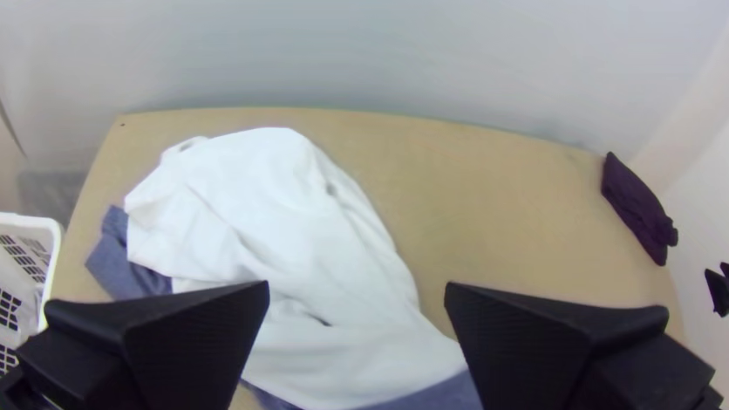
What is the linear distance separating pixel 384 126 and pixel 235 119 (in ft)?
0.751

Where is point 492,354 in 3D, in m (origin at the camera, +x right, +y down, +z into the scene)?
(0.038, 0.043, 0.075)

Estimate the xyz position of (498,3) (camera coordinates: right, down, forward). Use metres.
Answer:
(0.211, -0.314, 0.358)

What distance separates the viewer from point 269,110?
17.11 inches

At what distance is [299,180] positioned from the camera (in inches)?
11.93

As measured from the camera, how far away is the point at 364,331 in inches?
11.10

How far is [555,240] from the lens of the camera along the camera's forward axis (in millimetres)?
407

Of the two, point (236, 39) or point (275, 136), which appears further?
point (236, 39)

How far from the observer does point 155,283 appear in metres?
0.241

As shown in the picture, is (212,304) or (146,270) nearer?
(212,304)

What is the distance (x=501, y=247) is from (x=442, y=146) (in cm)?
18.5

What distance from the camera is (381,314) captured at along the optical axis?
294 mm

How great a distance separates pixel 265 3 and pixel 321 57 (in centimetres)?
12.0

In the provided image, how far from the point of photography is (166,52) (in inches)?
13.17

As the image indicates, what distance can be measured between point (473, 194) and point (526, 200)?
0.106 meters

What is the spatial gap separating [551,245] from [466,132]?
0.796 ft

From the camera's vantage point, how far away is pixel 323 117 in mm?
445

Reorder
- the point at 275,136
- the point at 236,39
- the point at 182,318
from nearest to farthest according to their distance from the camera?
the point at 182,318 < the point at 275,136 < the point at 236,39

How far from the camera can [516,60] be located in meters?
0.451

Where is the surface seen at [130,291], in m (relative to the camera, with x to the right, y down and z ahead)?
(-0.241, 0.088, 0.232)

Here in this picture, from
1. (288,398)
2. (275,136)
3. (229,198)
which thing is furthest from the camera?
(275,136)

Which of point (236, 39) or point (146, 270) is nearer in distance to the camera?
point (146, 270)

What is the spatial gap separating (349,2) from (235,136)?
0.786 ft
